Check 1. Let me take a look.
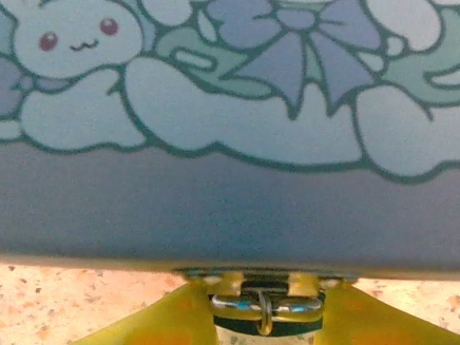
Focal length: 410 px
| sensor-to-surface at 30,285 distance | 0.112 m |
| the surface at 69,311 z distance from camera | 0.110 m |
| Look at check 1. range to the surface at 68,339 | 0.108 m |
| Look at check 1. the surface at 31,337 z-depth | 0.109 m |
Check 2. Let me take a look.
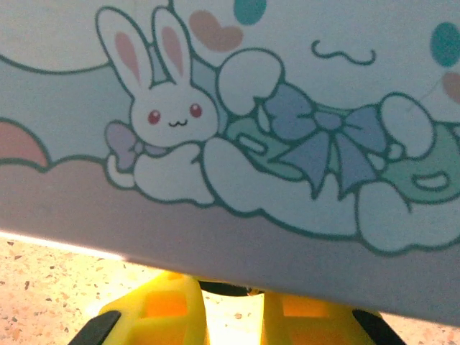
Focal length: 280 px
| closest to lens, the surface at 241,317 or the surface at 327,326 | the surface at 327,326 |
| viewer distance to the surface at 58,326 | 0.136 m |
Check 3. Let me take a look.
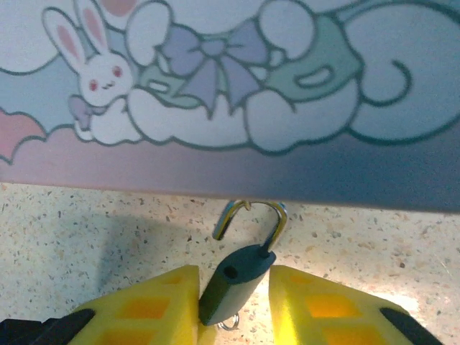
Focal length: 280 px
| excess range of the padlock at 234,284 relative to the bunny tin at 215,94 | 0.029 m |
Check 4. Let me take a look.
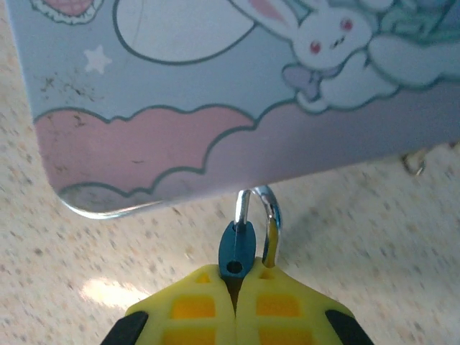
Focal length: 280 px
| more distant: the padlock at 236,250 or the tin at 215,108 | the padlock |
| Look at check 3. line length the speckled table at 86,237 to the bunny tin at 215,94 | 0.146 m |
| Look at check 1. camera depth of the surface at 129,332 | 0.074 m |
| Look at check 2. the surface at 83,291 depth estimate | 0.136 m |
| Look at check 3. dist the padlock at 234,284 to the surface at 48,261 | 0.149 m |
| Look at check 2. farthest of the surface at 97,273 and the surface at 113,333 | the surface at 97,273 |
